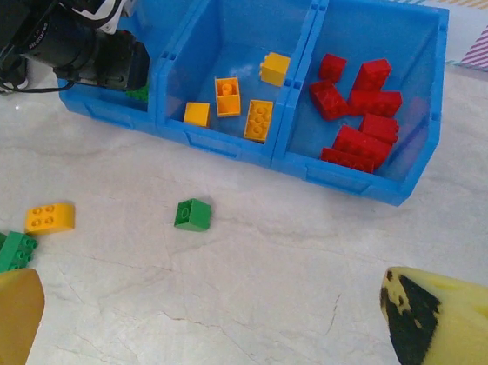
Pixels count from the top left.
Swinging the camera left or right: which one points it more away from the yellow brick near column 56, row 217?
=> right
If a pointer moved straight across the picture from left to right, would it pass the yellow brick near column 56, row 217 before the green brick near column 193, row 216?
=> yes
